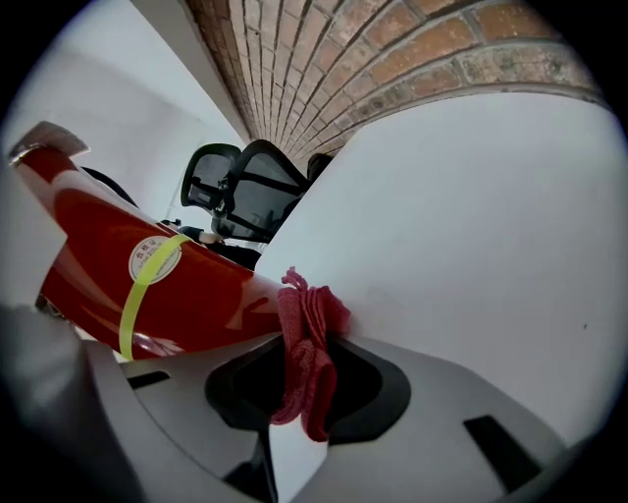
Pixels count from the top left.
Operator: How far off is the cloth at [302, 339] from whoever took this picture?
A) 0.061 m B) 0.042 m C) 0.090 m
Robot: C) 0.090 m
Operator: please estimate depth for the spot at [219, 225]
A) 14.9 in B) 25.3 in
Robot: B) 25.3 in
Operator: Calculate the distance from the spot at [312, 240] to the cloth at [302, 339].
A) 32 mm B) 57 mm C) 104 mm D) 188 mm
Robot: D) 188 mm
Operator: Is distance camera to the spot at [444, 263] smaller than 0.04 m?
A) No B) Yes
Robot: A) No
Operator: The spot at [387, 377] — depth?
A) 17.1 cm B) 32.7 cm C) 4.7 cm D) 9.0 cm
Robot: C) 4.7 cm
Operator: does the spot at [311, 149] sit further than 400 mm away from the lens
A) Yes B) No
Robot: A) Yes
